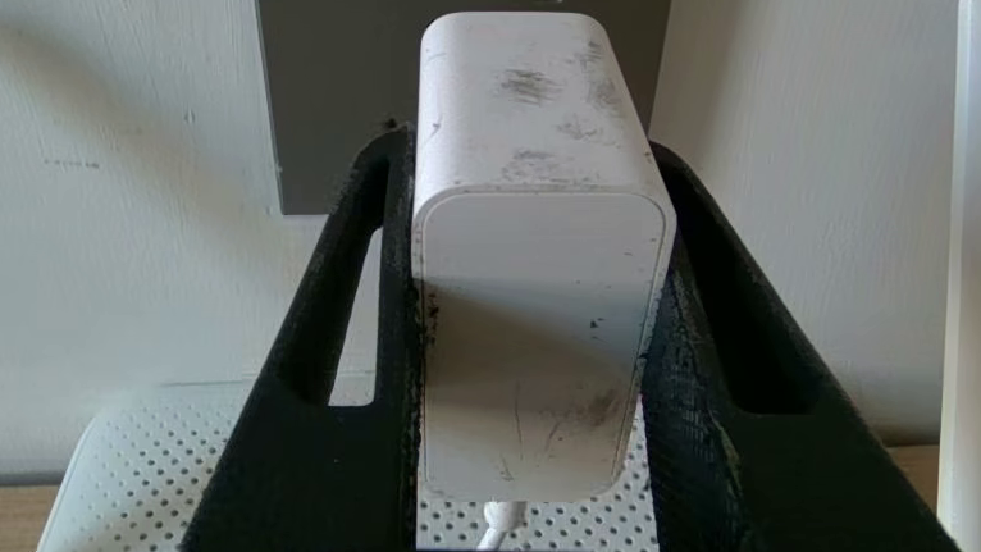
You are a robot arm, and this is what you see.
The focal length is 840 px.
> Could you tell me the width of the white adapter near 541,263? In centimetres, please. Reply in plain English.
The real-world width of the white adapter near 541,263 is close to 2.9 centimetres.
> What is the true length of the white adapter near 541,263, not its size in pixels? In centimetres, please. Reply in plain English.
In real life, the white adapter near 541,263 is about 7.0 centimetres long.
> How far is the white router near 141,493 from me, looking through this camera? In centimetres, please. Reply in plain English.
In camera coordinates, the white router near 141,493 has a depth of 21.6 centimetres.
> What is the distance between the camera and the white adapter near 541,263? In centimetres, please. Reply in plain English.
The white adapter near 541,263 sits 9.5 centimetres from the camera.
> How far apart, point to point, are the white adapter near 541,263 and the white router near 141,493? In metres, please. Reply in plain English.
The actual distance between the white adapter near 541,263 and the white router near 141,493 is close to 0.166 metres.
